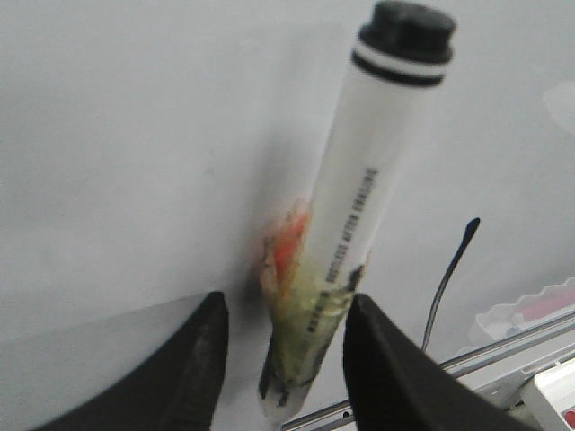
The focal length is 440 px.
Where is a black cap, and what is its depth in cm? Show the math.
Location: (404, 30)
Edge pixels: (370, 23), (448, 39)
Span in the image = √((448 - 370)² + (39 - 23)²) = 80 px
True span ≈ 1.2 cm
Distance = focal length · true span / span in the image = 440 · 1.2 / 80 = 6.6 cm
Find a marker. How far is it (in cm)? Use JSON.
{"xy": [316, 258], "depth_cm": 9.2}
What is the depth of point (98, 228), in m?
0.094
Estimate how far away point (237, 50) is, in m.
0.082
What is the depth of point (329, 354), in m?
0.183
